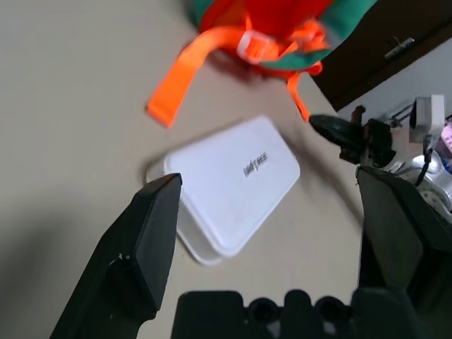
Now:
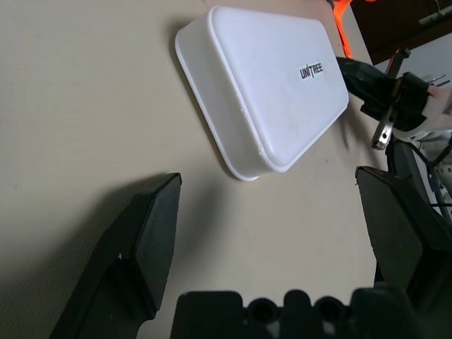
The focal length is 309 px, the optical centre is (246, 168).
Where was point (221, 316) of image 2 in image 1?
on the gripper
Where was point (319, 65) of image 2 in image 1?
[264, 154]
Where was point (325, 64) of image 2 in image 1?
[271, 151]
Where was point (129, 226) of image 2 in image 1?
on the gripper
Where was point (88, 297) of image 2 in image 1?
on the gripper
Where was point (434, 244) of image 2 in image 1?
on the gripper
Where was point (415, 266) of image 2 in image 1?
on the gripper
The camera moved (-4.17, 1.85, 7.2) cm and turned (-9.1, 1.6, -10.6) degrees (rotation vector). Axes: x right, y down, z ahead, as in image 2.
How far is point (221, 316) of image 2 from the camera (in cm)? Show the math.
Match in image 1: it moves with the camera, so can't triangulate
Estimated depth ≈ 6.3 cm
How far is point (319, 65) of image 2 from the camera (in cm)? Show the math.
Match in image 1: (264, 154)
Lens distortion: small
Without the rotation = (264, 154) rotated by (9.1, -1.6, 10.6) degrees = (263, 107)
Disparity in x = 263 - 319 = -56 px
Pixels from centre = 263 - 246 = 17 px
Depth = (focal length · move right - pixels from centre · move ahead) / disparity = (309 · (-4.17) - 17 · 7.2) / (-56) = (-1288.53 - 122.4) / (-56) = -1410.93 / (-56) = 25.2 cm
